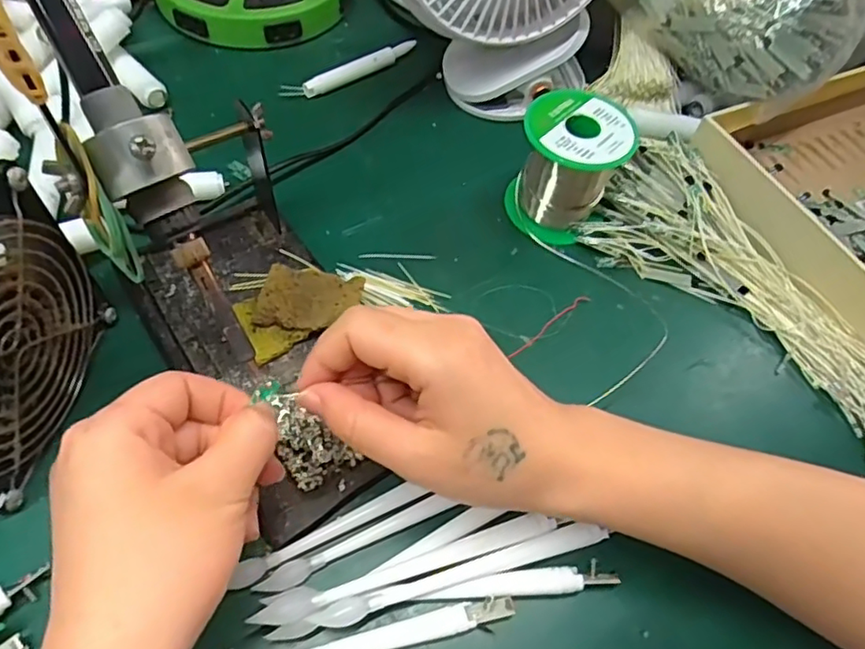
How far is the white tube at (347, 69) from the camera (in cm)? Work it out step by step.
Opposite edges: (278, 94), (417, 43)
Real size ≈ 11.7 cm
Size in pixels = √((417 − 278)² + (94 − 43)²) = 148 px
Focal length ≈ 600 px
Depth = focal length × real size ÷ size in pixels = 600 × 11.7 ÷ 148 = 47.4 cm
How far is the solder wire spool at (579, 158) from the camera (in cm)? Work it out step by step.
Opposite edges: (607, 98), (517, 227)
Real size ≈ 10.2 cm
Size in pixels = √((607 − 517)² + (227 − 98)²) = 157 px
Depth = focal length × real size ÷ size in pixels = 600 × 10.2 ÷ 157 = 39.0 cm
